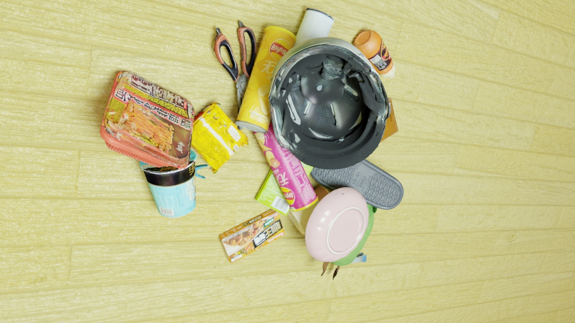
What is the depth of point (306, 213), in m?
0.978
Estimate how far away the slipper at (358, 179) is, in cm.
105.1
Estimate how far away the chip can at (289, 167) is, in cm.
93.5
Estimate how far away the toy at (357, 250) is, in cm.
110.8
